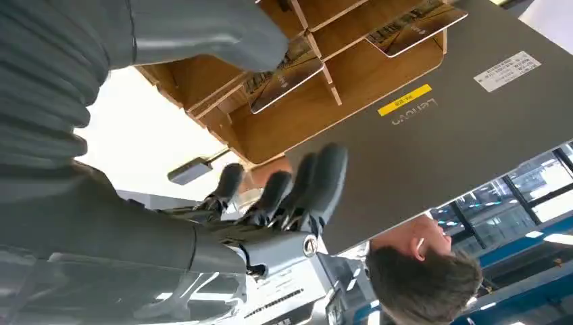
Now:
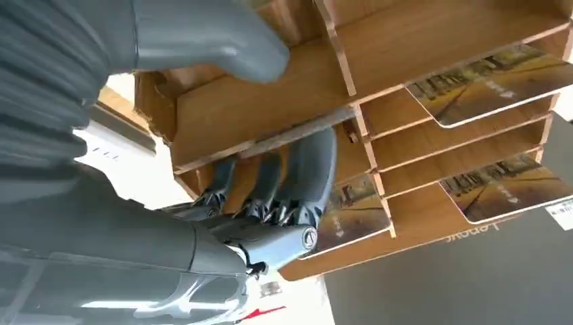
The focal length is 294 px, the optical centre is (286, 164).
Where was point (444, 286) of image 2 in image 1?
[397, 159]
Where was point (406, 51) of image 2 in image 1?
out of view
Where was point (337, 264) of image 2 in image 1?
[296, 140]
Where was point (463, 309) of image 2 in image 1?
[413, 172]
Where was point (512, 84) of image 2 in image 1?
out of view
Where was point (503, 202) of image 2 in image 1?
[415, 35]
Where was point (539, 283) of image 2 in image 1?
[470, 137]
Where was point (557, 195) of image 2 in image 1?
[453, 18]
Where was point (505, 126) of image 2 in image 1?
out of view
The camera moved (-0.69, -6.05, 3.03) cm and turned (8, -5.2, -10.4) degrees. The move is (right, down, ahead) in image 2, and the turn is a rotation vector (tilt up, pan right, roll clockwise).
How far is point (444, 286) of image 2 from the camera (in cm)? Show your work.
Match in image 1: (397, 159)
Lens distortion: small
Corrected for the turn = (397, 159) rotated by (-8, 5.2, 10.4) degrees = (425, 224)
Shift in y = 224 - 286 = -62 px
Pixels from centre = 224 - 164 = 60 px
Depth = (focal length × move down - pixels from centre × move ahead) / shift = (294 × (-6.05) - 60 × 3.03) / (-62) = (-1778.7 - 181.8) / (-62) = -1960.5 / (-62) = 31.6 cm
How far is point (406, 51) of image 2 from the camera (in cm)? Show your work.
Match in image 1: out of view, so can't triangulate
Depth by eye ≈ 14.5 cm
